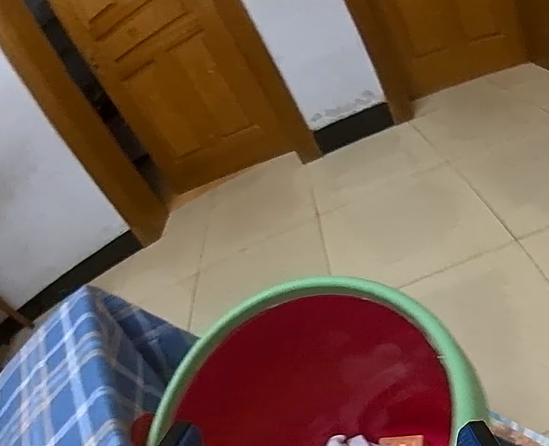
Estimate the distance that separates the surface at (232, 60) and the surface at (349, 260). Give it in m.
1.18 meters.
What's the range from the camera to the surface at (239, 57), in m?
1.84 meters.
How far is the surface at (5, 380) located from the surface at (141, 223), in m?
1.63 meters.
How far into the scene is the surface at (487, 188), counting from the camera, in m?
1.15 meters.
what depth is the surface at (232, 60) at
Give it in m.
1.86 meters.
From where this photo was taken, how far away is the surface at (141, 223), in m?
2.04 meters.
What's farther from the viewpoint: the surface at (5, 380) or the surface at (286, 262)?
The surface at (286, 262).
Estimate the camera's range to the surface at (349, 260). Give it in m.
1.19 meters.
